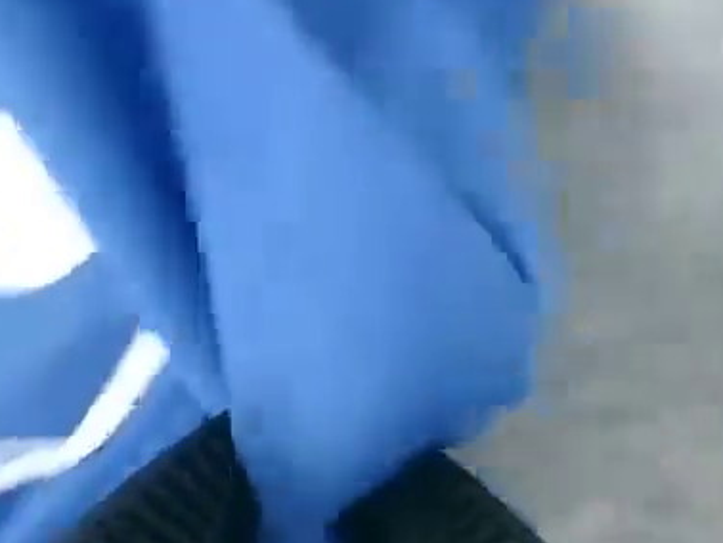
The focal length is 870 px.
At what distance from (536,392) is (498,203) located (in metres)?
0.042

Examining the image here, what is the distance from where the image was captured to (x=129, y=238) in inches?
5.10

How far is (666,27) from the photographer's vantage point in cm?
12.9

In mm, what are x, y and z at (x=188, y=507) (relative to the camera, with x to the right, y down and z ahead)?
(-21, 28, 103)

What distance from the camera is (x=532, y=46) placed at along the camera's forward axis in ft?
0.417

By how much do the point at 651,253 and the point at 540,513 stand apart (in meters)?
0.055

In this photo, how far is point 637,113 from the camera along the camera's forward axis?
134mm

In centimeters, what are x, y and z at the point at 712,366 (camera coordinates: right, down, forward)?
(6.1, 1.6, 15.2)

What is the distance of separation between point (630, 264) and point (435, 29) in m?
0.052

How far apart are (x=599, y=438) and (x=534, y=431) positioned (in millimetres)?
12

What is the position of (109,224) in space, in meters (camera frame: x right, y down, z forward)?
(-0.037, -0.007, 0.128)

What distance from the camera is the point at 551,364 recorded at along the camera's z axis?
0.153 meters

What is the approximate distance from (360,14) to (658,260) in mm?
64

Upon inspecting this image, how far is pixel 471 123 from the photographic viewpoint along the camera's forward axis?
0.414 ft

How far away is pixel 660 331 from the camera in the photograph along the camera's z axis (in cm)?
14.9

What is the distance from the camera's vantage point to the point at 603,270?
145 mm

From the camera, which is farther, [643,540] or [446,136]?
[643,540]

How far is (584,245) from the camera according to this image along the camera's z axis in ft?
0.472

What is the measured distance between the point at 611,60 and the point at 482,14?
0.023m
